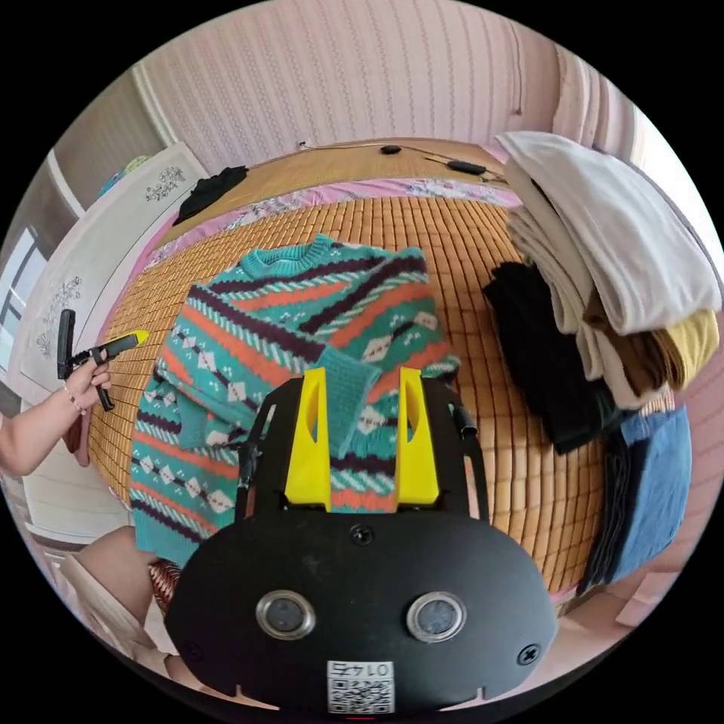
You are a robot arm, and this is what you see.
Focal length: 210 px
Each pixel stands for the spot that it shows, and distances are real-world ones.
Measured point to point, pixel (243, 360) and pixel (400, 357) are 21.1 cm apart.
Pixel (502, 479) and pixel (273, 210) differ in depth, and the closer of them is pixel (502, 479).
Comparing pixel (258, 533) and pixel (243, 360), the smaller distance from the camera belongs to pixel (258, 533).
Measured in 3D, the distance from pixel (258, 533) to pixel (273, 210) is 72.6 cm.
Taking depth into account, pixel (502, 479) and pixel (339, 343) are 25.5 cm apart.
Pixel (407, 339) has a depth from the camera of 23.2 cm.
Pixel (400, 357) has a depth from the camera of 22.9 cm.
The camera depth at pixel (339, 343) is 25.6 cm.
